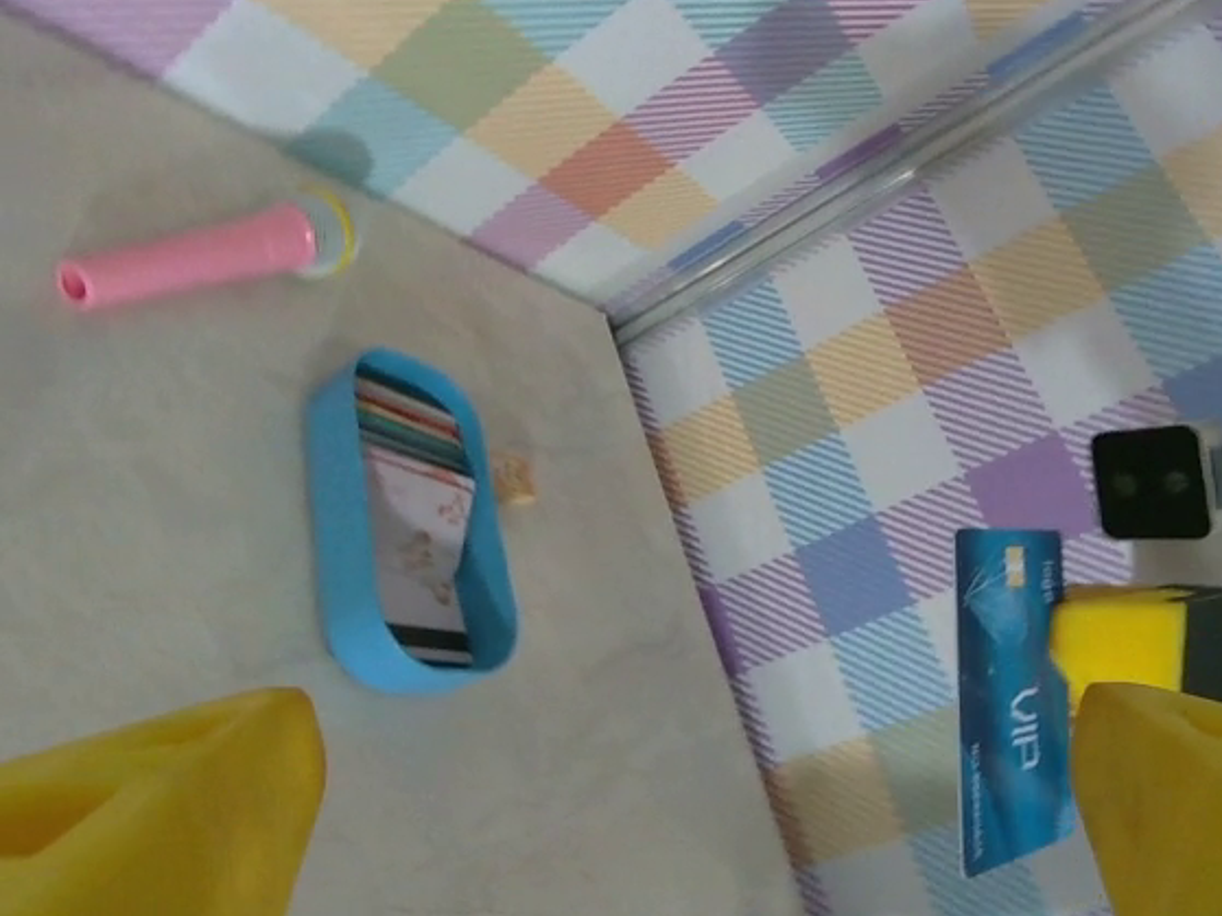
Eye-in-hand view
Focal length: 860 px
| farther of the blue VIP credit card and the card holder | card holder |
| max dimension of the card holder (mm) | 191 |
